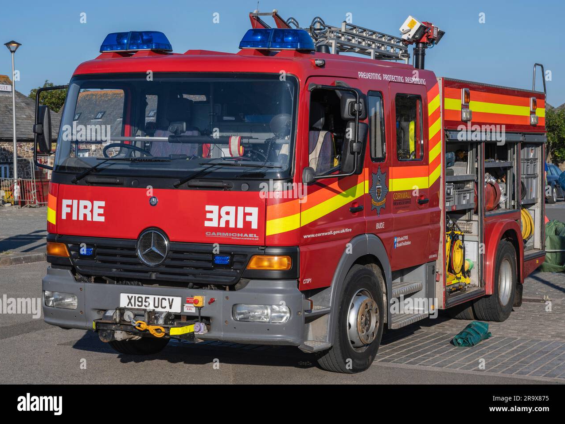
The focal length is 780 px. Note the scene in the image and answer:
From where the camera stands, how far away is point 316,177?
6.17m

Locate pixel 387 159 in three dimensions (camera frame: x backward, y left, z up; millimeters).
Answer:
(-7402, -1000, 498)

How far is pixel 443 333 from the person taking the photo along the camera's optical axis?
29.7 feet

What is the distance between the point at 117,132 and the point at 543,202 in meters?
7.14

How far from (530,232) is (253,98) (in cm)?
643

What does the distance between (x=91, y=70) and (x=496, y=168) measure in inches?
218

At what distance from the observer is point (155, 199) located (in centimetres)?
618

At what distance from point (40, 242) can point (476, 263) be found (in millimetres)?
11595

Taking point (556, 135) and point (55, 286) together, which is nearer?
point (55, 286)

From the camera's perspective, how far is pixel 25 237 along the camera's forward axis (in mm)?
18943

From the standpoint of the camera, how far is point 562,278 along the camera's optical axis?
1325 cm

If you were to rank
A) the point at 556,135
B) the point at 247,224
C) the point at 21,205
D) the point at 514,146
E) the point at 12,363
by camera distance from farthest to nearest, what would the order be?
1. the point at 556,135
2. the point at 21,205
3. the point at 514,146
4. the point at 12,363
5. the point at 247,224

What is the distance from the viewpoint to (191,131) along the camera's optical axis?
6399 millimetres

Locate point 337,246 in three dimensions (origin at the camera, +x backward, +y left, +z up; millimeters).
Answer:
(-6546, -457, -292)

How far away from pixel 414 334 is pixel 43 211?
900 inches

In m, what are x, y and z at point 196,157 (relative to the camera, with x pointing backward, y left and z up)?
(-6.25, 0.68, 0.44)

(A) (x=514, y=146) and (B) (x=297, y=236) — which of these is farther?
(A) (x=514, y=146)

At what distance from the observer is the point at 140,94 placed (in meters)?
6.66

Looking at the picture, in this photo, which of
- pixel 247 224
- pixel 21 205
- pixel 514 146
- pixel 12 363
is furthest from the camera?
pixel 21 205

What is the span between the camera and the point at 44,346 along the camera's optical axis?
806 cm

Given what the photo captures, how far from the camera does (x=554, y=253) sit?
44.8ft

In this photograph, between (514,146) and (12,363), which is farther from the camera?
(514,146)
